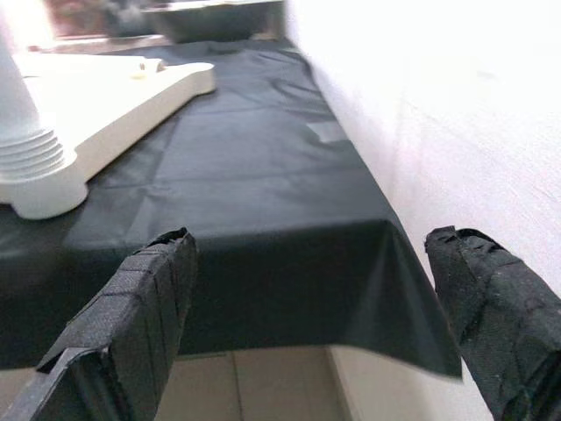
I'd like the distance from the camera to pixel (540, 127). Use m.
0.21 m

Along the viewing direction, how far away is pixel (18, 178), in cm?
26 cm

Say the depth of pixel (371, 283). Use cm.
27 cm

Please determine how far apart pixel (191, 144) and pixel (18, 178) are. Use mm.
175 mm

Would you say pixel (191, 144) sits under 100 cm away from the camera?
yes

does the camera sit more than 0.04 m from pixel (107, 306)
yes

